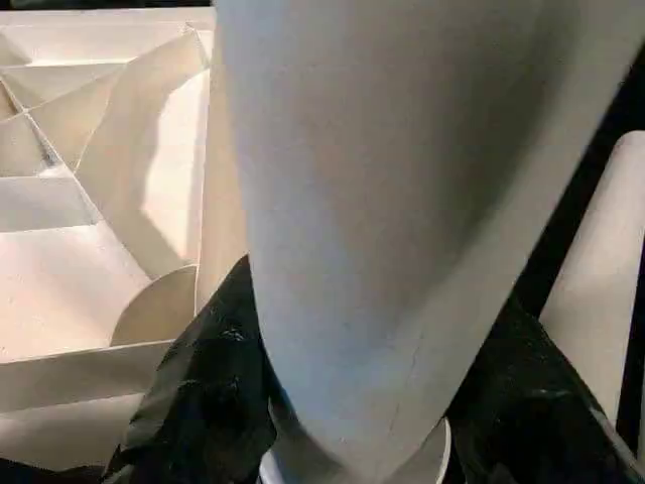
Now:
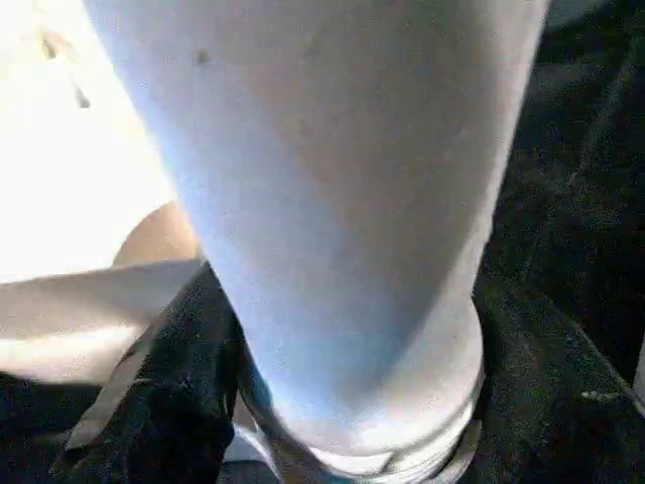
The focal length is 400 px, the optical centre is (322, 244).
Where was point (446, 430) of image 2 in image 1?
out of view
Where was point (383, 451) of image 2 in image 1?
out of view
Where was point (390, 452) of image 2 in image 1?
out of view
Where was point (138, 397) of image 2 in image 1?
on the gripper
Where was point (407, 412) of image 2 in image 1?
out of view
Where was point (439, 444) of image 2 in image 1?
out of view
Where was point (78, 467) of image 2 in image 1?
on the gripper
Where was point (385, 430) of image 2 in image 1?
out of view
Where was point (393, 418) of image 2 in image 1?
out of view
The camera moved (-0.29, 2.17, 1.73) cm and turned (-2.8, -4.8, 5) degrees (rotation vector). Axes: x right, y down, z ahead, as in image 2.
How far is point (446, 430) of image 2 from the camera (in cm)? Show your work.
Same point in image 1: out of view, so can't triangulate
Depth ≈ 7.5 cm
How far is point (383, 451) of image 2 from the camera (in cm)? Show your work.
Same point in image 1: out of view, so can't triangulate
Depth ≈ 7.5 cm
